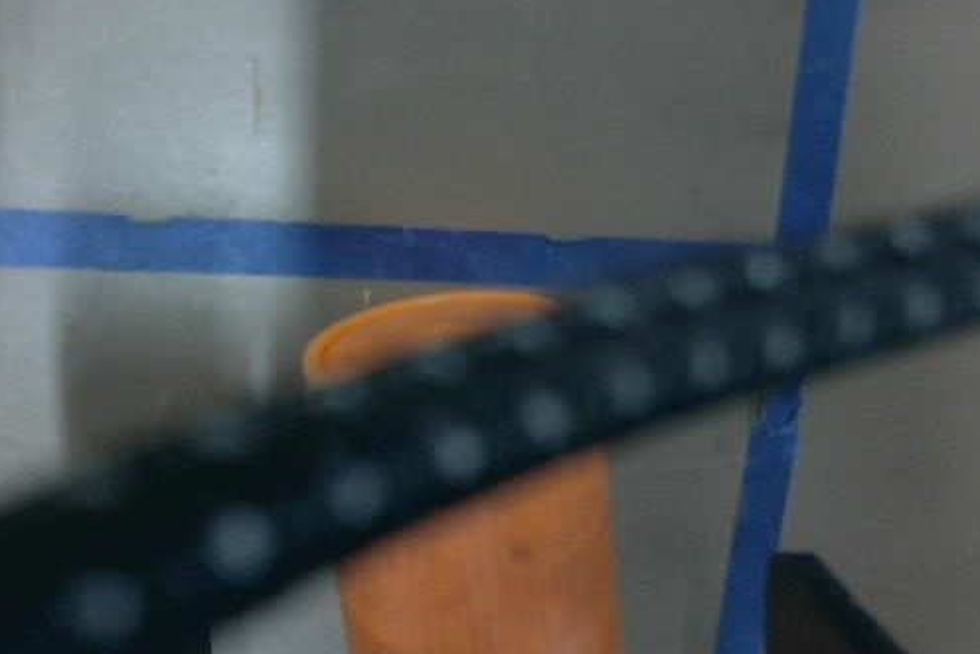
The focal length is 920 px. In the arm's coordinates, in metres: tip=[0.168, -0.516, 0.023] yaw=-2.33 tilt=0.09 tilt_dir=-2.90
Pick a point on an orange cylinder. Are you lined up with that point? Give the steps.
Orange cylinder: at (483, 546)
Where the gripper would land: (479, 579)
Error right in the image ~ 0.000 m
Error up in the image ~ 0.012 m
Image right, in the arm's axes = (cos(yaw), sin(yaw)) = (cos(-2.33), sin(-2.33)) = (-0.688, -0.725)
Image up, in the arm's axes = (-sin(yaw), cos(yaw)) = (0.725, -0.688)
Move = error right * image right + error up * image up = 0.000 * (-0.688, -0.725) + 0.012 * (0.725, -0.688) = (0.009, -0.008) m
Target = tip + move = (0.168, -0.516) + (0.009, -0.008) = (0.177, -0.524) m
Distance to move = sqrt(0.009**2 + (-0.008)**2) = 0.012 m
Lined up (within 0.02 m)? 0.012 < 0.02, so yes
